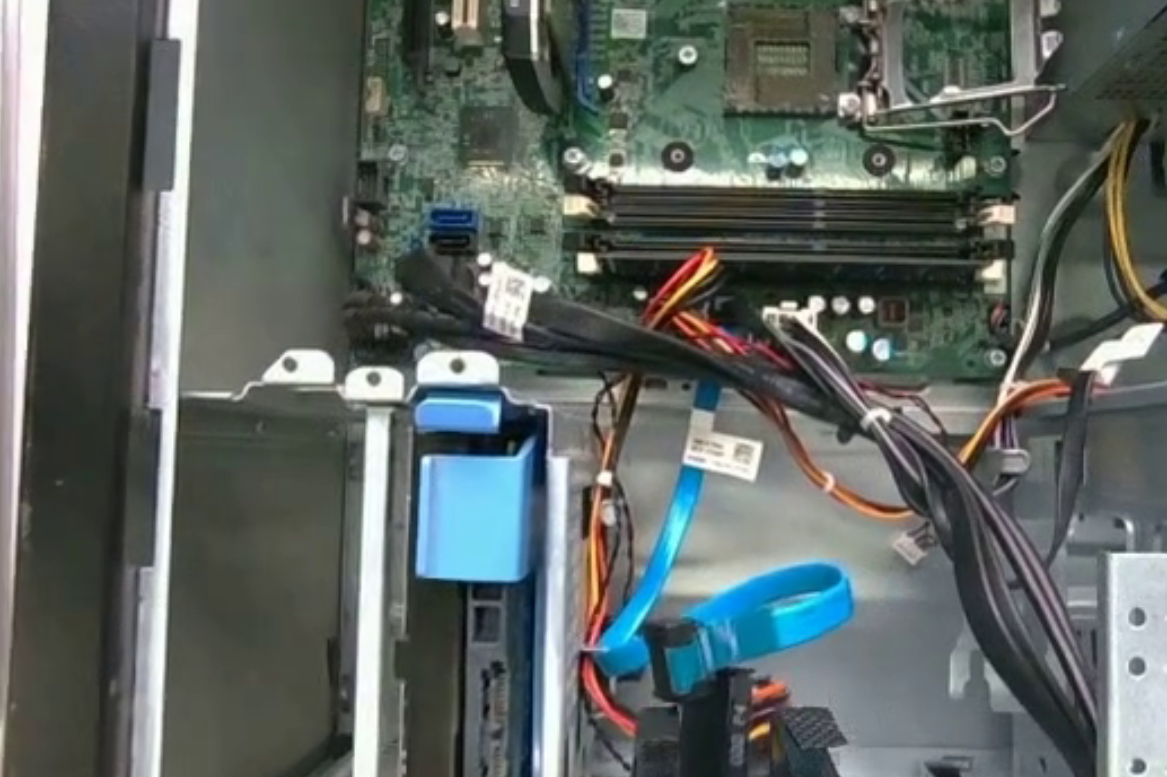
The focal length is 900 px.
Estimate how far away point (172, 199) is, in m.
0.183
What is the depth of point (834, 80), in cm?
33.4
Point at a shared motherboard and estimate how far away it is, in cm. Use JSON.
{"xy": [644, 57], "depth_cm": 33.7}
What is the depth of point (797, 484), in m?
0.344
